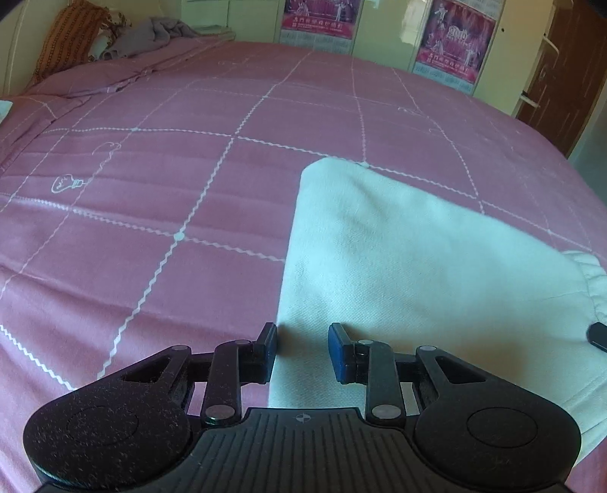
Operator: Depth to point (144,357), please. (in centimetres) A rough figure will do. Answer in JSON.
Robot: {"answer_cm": 15}
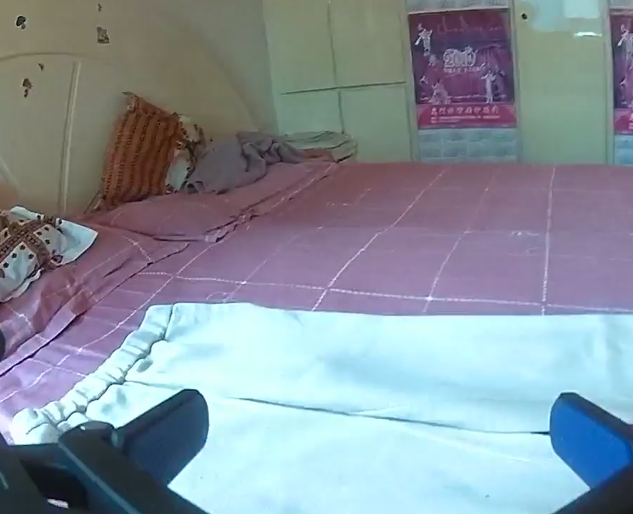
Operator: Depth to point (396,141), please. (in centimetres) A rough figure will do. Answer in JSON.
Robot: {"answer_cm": 204}
